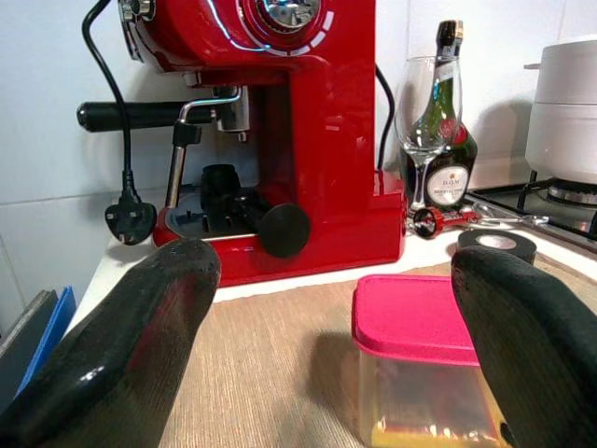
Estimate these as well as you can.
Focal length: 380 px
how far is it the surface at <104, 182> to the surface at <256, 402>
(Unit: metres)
Looks like 0.385 m.
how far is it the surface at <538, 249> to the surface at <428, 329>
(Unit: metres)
Looks like 0.296 m.
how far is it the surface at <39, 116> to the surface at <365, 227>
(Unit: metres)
Looks like 0.398 m.
